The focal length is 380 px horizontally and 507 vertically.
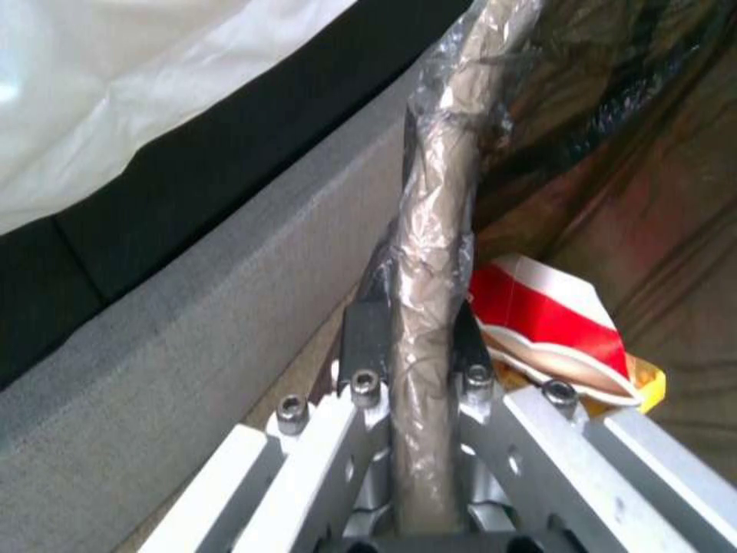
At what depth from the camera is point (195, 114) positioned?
0.265 metres

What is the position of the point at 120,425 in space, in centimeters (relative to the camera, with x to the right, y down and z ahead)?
(-22.1, 9.9, 33.5)

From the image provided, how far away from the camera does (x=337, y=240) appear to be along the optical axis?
1.685 feet

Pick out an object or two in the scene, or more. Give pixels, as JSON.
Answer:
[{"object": "cup", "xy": [550, 322]}]

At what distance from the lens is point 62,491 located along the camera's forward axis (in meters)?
0.313

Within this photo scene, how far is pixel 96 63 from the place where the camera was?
19.8 centimetres

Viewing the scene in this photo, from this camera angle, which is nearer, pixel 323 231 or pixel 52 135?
pixel 52 135

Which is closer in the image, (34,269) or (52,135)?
(52,135)

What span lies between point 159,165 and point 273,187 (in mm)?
141

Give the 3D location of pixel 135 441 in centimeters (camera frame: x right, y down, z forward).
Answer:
(-21.8, 11.5, 35.2)

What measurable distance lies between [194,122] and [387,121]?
0.302 m

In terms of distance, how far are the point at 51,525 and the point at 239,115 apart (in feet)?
1.024

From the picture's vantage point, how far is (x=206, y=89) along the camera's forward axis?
0.261 metres

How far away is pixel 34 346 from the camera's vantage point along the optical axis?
0.283 m

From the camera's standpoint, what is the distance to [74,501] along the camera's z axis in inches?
12.80

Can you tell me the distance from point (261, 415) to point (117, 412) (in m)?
0.176

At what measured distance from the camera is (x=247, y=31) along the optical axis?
26.4 cm

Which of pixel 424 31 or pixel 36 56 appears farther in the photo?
pixel 424 31
